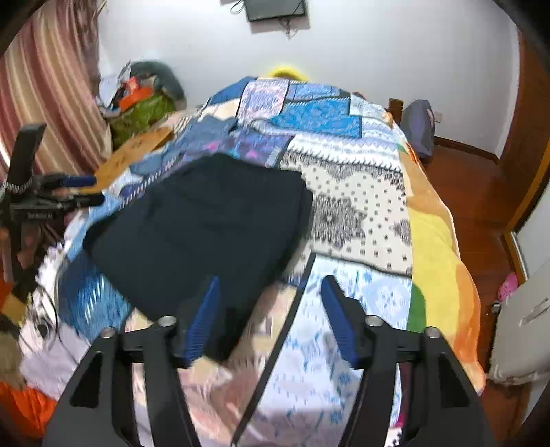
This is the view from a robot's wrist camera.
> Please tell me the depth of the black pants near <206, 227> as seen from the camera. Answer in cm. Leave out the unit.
23.2
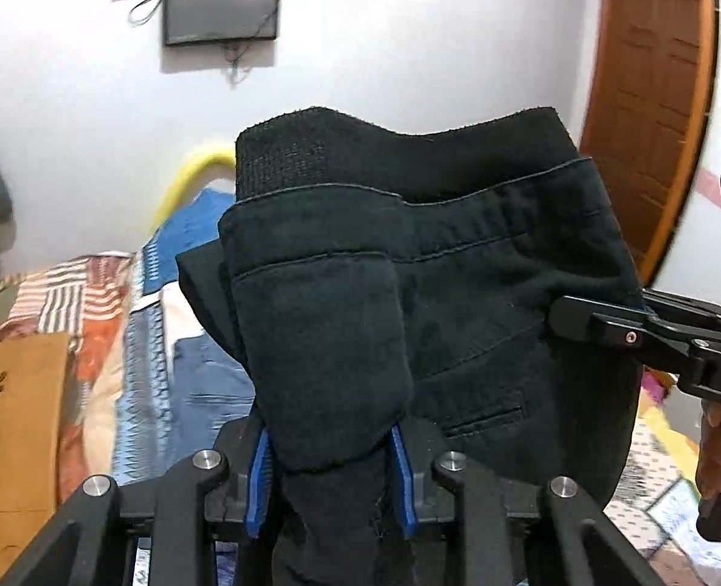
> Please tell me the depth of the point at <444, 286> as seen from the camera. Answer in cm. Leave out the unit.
13.9
